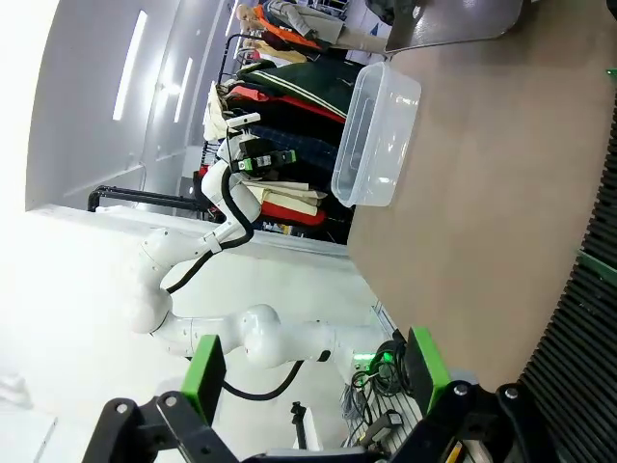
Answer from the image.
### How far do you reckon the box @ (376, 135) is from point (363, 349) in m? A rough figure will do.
about 0.6 m

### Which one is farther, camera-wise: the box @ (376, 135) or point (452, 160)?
the box @ (376, 135)

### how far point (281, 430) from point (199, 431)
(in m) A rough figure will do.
about 2.7 m

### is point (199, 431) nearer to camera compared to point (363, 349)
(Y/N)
Y

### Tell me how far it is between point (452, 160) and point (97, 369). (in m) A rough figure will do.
about 2.6 m

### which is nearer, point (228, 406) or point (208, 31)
point (228, 406)

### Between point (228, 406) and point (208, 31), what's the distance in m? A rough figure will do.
about 6.1 m

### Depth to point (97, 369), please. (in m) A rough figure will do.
about 2.1 m

